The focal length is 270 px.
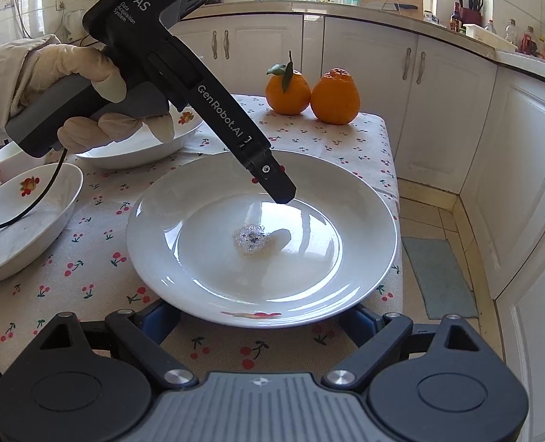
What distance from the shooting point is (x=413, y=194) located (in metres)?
1.233

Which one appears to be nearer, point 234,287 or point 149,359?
point 149,359

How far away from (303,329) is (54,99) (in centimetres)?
21.9

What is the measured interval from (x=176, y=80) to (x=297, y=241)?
122mm

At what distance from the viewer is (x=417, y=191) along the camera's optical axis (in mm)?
1215

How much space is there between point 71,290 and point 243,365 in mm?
136

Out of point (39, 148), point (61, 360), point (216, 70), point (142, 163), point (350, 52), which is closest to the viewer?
point (61, 360)

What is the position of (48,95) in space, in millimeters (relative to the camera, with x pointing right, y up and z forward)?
(-149, 88, 126)

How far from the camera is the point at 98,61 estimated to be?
0.395ft

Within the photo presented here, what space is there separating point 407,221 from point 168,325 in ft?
3.925

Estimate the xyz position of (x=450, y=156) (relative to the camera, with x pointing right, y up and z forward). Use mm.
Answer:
(816, 304, 1047)

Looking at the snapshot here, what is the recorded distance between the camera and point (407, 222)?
43.95 inches

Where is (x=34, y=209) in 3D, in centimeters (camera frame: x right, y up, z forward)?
(-27.1, 1.8, 22.7)

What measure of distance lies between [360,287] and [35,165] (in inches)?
16.54

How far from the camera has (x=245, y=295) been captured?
147 millimetres

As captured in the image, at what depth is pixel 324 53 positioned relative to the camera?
3.205 ft

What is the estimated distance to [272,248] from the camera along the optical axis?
17.4 centimetres

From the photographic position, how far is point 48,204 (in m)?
0.232

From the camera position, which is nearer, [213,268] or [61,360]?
[61,360]

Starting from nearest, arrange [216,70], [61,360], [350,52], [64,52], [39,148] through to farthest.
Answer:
[61,360] < [64,52] < [39,148] < [350,52] < [216,70]

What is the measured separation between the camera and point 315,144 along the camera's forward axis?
1.159 ft

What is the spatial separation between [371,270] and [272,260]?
6.0cm
